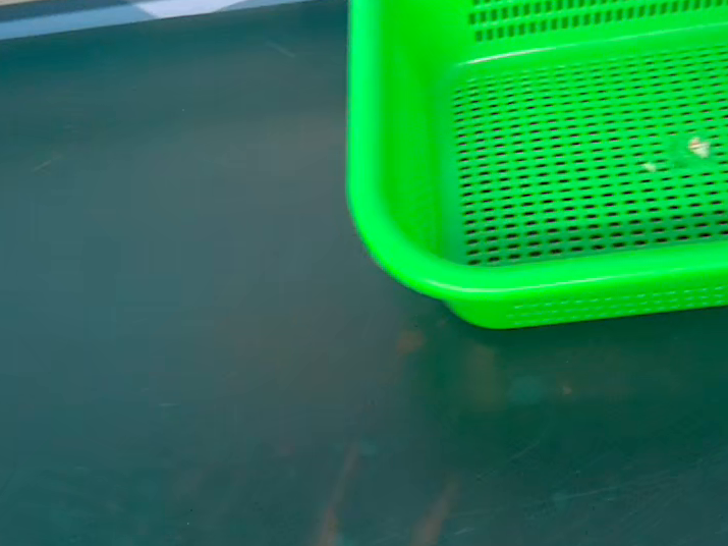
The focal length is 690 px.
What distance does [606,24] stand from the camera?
1.441 ft

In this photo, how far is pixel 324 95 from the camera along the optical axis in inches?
19.14

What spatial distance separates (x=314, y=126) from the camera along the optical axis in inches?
18.58

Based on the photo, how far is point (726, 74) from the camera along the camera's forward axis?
0.418 metres

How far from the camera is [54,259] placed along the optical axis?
1.488 ft

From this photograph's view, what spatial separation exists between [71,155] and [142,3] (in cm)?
13.9

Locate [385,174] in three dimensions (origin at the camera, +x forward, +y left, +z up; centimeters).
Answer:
(32.2, -1.2, 4.3)

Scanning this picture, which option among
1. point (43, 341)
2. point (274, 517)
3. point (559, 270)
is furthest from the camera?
point (43, 341)

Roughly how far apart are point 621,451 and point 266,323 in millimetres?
203

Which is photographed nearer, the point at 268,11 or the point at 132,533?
the point at 132,533

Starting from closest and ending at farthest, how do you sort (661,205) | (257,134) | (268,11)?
(661,205) → (257,134) → (268,11)

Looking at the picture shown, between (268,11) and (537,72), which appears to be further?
(268,11)

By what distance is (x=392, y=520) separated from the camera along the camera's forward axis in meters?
0.325

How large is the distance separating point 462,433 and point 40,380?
24.5 cm

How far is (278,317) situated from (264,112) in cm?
15.9

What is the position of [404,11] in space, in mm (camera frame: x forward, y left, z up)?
(413, -26, 146)

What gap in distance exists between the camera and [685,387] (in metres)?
0.329

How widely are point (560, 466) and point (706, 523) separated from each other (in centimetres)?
6.8

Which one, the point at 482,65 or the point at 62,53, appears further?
the point at 62,53

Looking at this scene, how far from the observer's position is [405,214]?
334 millimetres

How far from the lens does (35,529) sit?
1.175ft

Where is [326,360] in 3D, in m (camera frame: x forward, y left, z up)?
(0.377, 0.019, -0.045)

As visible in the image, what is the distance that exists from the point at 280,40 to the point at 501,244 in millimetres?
248
